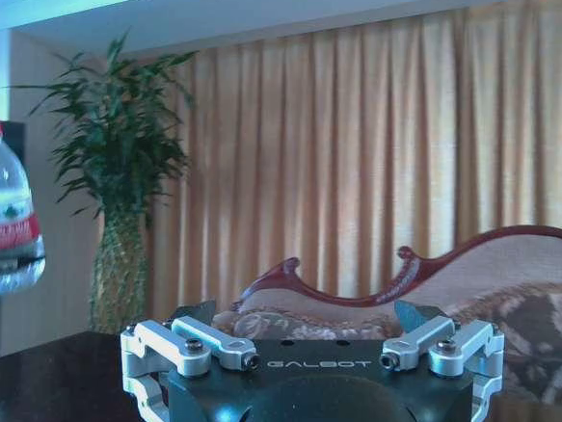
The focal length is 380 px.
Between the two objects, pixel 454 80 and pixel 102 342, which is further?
pixel 454 80

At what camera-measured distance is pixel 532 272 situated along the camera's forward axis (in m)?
1.488

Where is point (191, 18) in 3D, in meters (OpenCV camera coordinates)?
(-0.536, -1.152, 2.283)

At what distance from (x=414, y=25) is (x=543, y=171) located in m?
1.142

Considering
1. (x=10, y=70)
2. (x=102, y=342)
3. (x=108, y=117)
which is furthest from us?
(x=10, y=70)

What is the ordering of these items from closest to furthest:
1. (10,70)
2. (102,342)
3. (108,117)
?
1. (102,342)
2. (108,117)
3. (10,70)

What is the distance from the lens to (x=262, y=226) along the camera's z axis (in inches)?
103.17

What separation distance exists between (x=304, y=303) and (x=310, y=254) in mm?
661

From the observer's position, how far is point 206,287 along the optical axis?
274.9 cm

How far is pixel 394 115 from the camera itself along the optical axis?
2322 mm

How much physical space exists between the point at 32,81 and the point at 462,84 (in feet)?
8.980

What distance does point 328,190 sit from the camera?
2454mm

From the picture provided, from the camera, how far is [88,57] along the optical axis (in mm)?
2771

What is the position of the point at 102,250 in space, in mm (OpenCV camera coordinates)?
(-1019, 224, 2163)

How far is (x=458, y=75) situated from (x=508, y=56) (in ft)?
0.925

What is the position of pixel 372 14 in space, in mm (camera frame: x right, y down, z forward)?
(552, -1183, 2279)

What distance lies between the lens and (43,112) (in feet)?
8.526

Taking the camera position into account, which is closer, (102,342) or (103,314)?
(102,342)

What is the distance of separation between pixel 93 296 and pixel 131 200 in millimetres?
586

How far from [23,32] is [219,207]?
167.5cm

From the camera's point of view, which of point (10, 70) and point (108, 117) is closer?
point (108, 117)

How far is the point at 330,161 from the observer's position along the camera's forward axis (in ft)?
8.057

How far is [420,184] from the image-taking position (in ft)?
7.371
